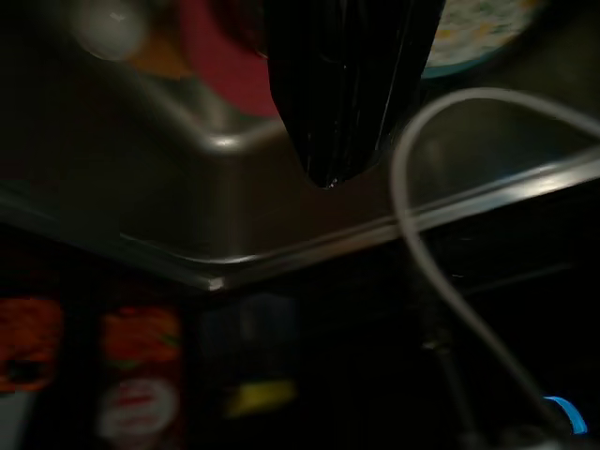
**Is point 281,338 less than 10 inches from the camera? Write 1 for yes and 0 for no.**
0

**How far into the scene is point 130,397, counting from the camera?**
approx. 16.3 inches

**Point 258,122 and point 160,80: which of them is farther from the lens?**
point 258,122

**Estimate the distance that separates point 281,338 and point 258,122.**
approx. 11.5 inches

**How far away from the viewer does point 506,97 sit?**
approx. 16.0 inches

